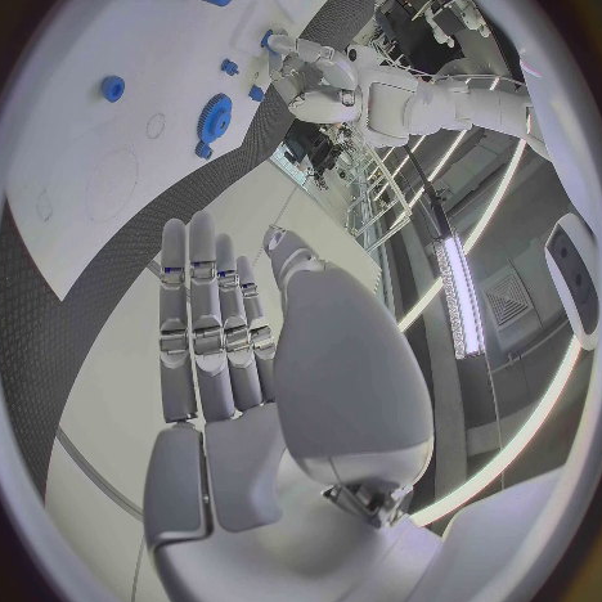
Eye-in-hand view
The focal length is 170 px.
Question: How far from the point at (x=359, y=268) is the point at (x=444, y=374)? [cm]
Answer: 168

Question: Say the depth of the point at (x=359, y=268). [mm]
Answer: 1508

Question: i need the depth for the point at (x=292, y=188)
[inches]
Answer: 49

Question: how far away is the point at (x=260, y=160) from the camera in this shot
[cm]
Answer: 58

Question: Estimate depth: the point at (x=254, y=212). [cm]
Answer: 122

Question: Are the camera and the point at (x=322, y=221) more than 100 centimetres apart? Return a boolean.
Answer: True

